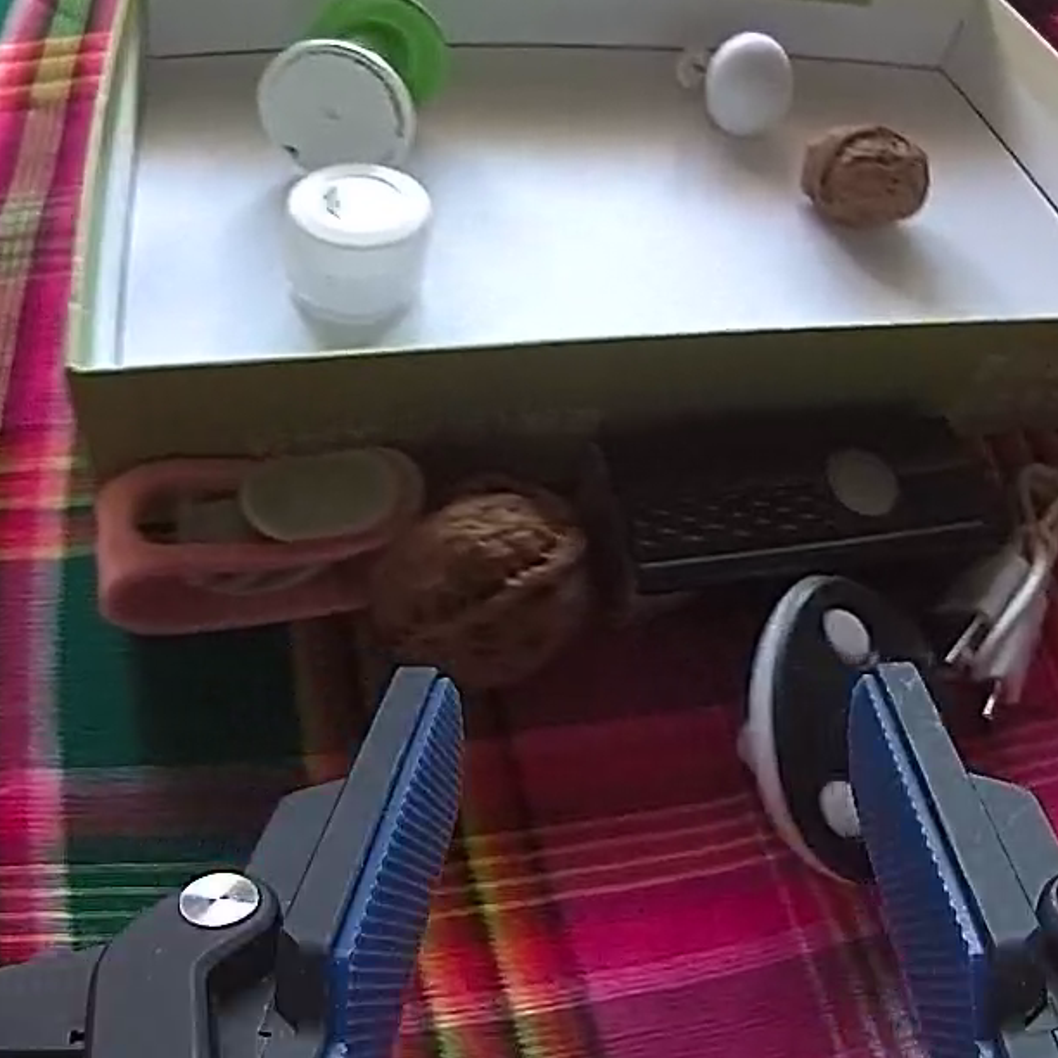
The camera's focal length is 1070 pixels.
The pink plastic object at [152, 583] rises 2.1 cm from the table.
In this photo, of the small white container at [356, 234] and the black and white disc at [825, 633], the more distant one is the small white container.
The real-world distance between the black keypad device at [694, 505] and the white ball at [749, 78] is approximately 13.2 cm.
